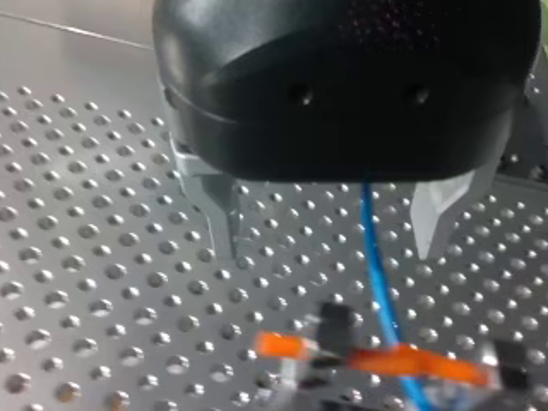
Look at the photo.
[request] Kindly provide the distance between the point at x=172, y=187 and the orange-tabbed fork clip @ x=375, y=360. Tell me briefly.
[reply] Straight line: 0.24 m.
[request] Measured from the camera, is the point at x=2, y=209 farther than the orange-tabbed fork clip @ x=375, y=360?
[reply] yes
[request] what is distance between the point at x=81, y=149 and the point at x=2, y=209
Tell me briefly.
[reply] Around 0.05 m, point to point.
[request] How much depth separates the point at x=172, y=187 from the point at x=110, y=69? Tell me briefly.
[reply] I'd say 0.05 m.
